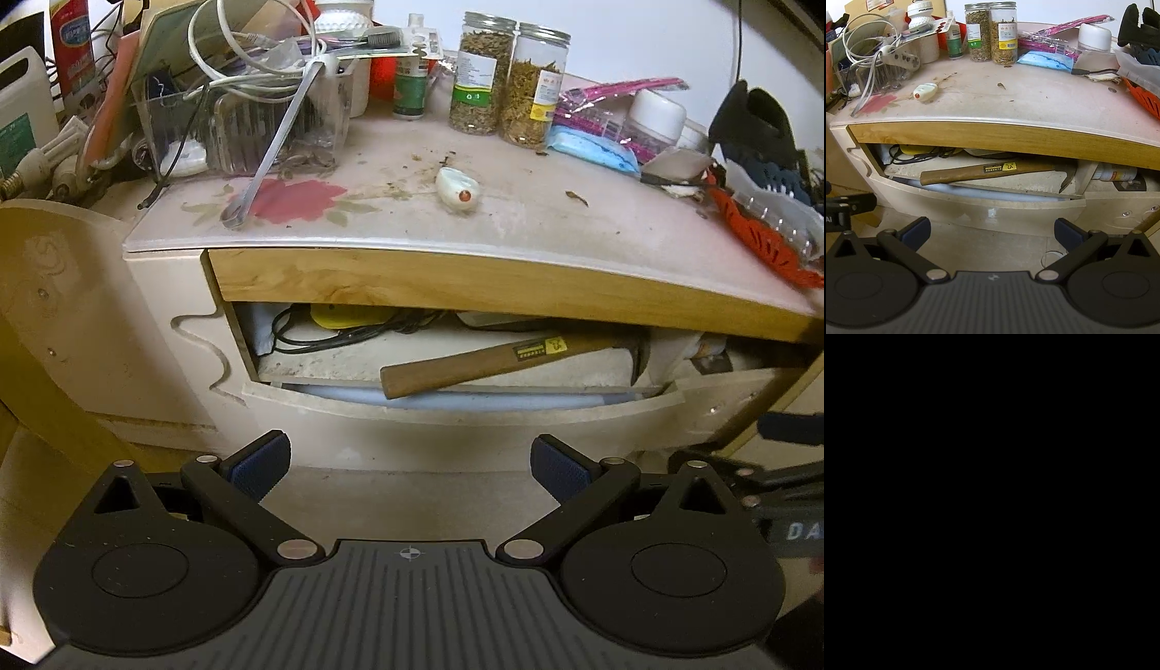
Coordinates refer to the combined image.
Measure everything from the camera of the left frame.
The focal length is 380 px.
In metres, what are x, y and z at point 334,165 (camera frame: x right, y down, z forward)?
(-0.063, -0.152, 0.291)

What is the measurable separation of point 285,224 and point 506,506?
343 mm

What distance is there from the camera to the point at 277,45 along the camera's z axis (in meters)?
0.26

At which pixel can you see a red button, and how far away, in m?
(465, 197), 0.230 m

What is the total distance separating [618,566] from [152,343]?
0.38 meters

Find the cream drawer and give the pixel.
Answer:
(463,419)

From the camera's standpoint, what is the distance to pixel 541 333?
40.2 centimetres

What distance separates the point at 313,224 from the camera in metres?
0.23

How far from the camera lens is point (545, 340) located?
383mm

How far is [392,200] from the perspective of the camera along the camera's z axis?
0.26m

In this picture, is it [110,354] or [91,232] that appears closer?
[91,232]

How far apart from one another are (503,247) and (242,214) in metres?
0.17

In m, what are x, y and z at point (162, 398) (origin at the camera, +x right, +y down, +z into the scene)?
(-0.286, 0.058, 0.373)

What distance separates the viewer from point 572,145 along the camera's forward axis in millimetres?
370

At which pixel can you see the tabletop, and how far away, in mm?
(515, 226), 250 mm

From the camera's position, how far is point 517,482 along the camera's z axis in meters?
0.39

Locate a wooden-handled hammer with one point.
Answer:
(494, 361)

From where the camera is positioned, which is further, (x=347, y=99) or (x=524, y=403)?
(x=524, y=403)

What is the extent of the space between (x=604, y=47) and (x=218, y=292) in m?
0.62

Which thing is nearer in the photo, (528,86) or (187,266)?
(187,266)

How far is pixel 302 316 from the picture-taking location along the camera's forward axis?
1.301ft
